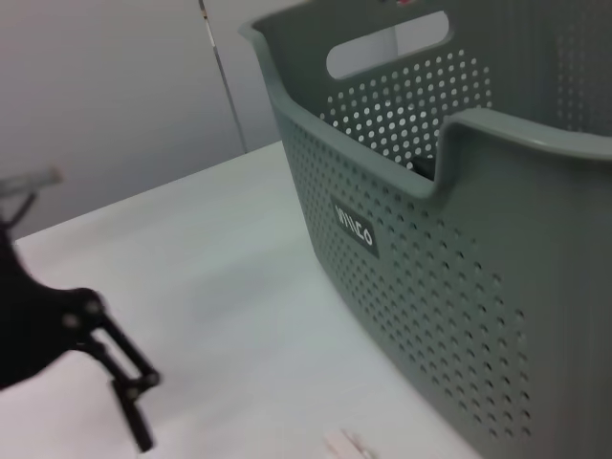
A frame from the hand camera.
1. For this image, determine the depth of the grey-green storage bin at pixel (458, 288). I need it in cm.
23.6 cm
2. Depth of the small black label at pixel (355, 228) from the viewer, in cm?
31.7 cm
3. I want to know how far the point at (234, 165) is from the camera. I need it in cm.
71.1 cm
